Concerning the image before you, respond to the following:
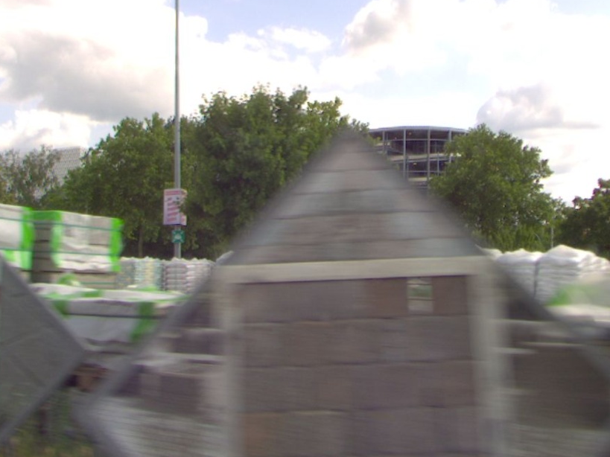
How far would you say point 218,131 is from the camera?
22388 mm

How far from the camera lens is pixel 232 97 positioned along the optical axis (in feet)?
82.2

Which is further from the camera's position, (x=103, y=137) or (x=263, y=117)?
(x=103, y=137)

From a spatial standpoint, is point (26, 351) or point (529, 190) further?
point (529, 190)

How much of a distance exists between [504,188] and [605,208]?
1296 cm

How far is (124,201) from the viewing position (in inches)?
2170

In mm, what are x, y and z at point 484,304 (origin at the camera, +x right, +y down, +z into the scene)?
(578, 234, 2344)

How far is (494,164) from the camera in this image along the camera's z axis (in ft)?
200

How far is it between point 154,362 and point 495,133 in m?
58.8

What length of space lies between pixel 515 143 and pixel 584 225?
15.5 m

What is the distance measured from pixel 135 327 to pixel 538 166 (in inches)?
2421

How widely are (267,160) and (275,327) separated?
20.1 m

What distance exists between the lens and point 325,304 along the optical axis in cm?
237

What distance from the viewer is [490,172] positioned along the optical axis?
61095mm

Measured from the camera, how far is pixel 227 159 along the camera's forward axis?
73.1 ft

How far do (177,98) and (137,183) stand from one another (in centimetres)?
2374

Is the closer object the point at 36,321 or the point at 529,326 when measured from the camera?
the point at 529,326

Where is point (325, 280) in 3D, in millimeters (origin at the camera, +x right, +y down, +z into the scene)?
(68, 165, 2380)

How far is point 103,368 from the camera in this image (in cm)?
465

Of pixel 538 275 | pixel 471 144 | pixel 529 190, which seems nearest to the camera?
pixel 538 275

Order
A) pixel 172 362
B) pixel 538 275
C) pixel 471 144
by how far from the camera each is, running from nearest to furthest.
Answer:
1. pixel 172 362
2. pixel 538 275
3. pixel 471 144

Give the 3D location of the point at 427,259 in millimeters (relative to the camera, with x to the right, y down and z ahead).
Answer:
(406, 99, 2418)

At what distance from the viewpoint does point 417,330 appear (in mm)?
2330
